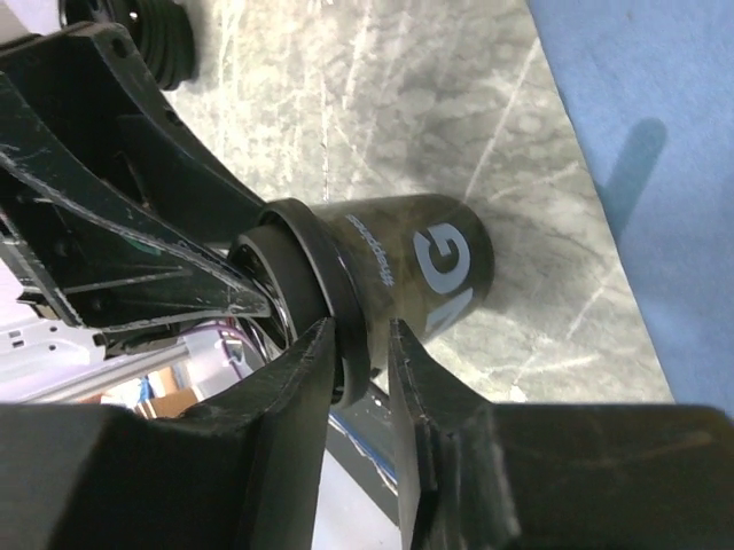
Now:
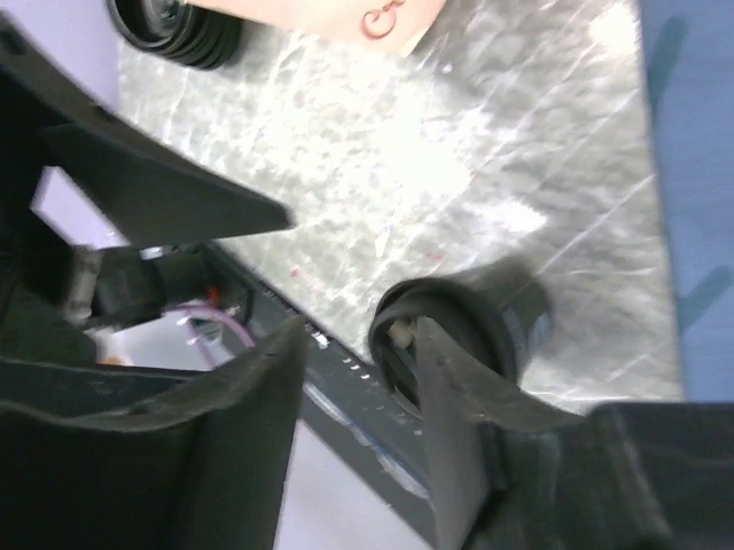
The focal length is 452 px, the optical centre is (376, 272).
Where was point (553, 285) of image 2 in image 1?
[481, 220]
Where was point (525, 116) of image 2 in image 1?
[403, 16]
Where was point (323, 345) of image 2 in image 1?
hidden
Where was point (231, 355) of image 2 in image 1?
[254, 369]
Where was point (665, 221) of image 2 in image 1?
[559, 82]
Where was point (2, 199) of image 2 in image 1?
moved
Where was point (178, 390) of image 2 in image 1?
on the gripper
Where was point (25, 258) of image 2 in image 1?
moved
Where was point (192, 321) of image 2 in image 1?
[224, 344]
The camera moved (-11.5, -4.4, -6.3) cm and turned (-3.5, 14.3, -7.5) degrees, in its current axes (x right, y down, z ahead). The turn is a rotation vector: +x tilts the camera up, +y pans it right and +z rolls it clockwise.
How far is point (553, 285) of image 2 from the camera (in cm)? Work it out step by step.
Same point in image 1: (481, 220)
Lens distortion: small
With the camera's turn undone = (481, 220) rotated by (3.5, -14.3, 7.5) degrees = (375, 200)
Parallax in x = 375 - 553 = -178 px
Pixels from centre = 375 - 376 = -1 px
Depth = (focal length · move right - pixels from centre · move ahead) / parallax = (452 · (-11.5) - (-1) · (-6.3)) / (-178) = (-5198 - 6.3) / (-178) = -5204.3 / (-178) = 29.2 cm
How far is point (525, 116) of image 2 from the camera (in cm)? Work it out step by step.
Same point in image 1: (403, 16)
Lens distortion: small
With the camera's turn undone = (403, 16) rotated by (3.5, -14.3, 7.5) degrees = (325, -25)
Parallax in x = 325 - 525 = -200 px
Pixels from centre = 325 - 376 = -51 px
Depth = (focal length · move right - pixels from centre · move ahead) / parallax = (452 · (-11.5) - (-51) · (-6.3)) / (-200) = (-5198 - 321.3) / (-200) = -5519.3 / (-200) = 27.6 cm
